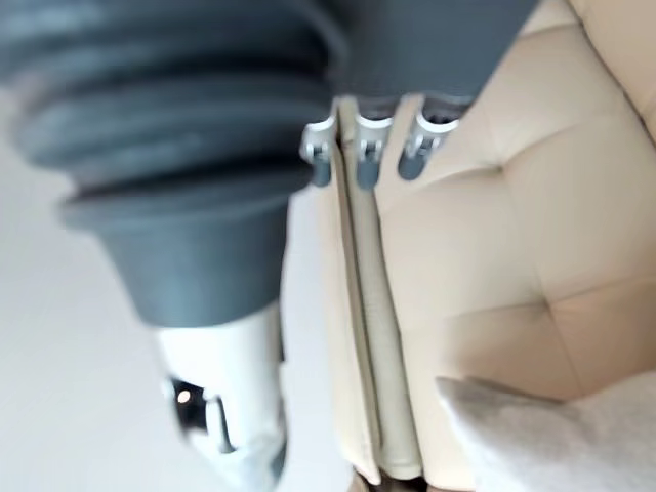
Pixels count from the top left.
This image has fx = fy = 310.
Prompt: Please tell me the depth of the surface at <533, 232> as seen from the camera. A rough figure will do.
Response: 39 centimetres.

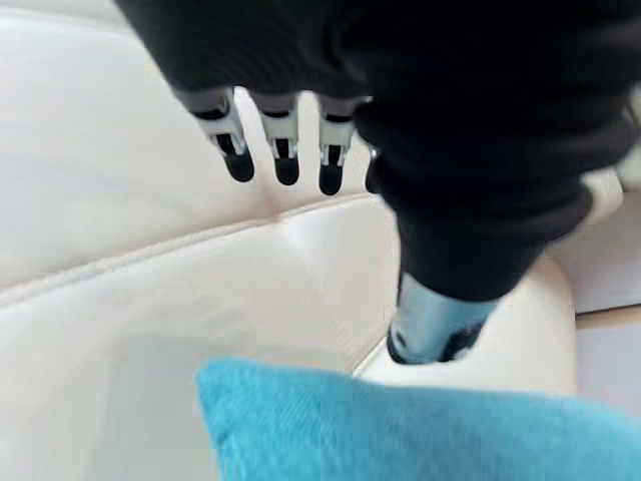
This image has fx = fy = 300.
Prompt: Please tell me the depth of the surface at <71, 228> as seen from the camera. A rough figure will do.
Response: 17 centimetres.

